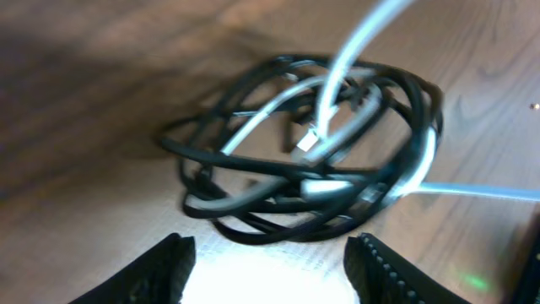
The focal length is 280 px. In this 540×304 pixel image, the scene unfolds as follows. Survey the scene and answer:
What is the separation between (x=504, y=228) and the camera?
307mm

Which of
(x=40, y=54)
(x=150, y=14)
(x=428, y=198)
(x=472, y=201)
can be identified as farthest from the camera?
(x=472, y=201)

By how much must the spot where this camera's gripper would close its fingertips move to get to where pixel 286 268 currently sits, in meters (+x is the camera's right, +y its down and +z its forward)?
(0.011, 0.048, 0.097)

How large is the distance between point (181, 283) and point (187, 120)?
4.08 inches

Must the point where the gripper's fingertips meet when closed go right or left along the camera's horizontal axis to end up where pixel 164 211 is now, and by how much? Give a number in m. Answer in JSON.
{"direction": "left", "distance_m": 0.063}

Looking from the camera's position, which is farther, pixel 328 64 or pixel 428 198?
pixel 428 198

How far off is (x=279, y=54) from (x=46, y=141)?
0.500 ft

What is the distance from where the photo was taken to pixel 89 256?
0.145m

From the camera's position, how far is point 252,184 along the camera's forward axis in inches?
7.33

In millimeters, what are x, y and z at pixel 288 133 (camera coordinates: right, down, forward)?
(12, -14, 200)

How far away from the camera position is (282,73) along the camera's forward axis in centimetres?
20.2

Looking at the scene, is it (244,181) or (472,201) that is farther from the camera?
(472,201)

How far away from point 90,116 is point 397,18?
0.876ft

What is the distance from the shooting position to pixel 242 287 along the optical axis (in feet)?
0.586

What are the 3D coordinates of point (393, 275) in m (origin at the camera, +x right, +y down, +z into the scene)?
(0.030, 0.031, 0.068)

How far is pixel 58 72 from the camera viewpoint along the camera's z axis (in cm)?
14.5

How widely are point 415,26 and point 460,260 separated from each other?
23.7 centimetres

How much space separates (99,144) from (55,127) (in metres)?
0.022

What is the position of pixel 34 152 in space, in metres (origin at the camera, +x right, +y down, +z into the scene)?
(-0.122, 0.000, 0.139)

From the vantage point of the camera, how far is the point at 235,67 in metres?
0.187

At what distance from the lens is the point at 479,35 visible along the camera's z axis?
31.3cm

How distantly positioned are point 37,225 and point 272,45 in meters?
0.178

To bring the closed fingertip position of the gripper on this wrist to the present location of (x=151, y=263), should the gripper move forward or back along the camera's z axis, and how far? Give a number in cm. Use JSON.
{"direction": "back", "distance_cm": 2.4}

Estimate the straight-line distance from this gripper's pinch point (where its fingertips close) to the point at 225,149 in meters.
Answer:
0.097

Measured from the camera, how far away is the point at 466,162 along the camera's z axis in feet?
0.939

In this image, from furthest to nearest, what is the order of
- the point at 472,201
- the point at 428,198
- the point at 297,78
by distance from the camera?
the point at 472,201
the point at 428,198
the point at 297,78
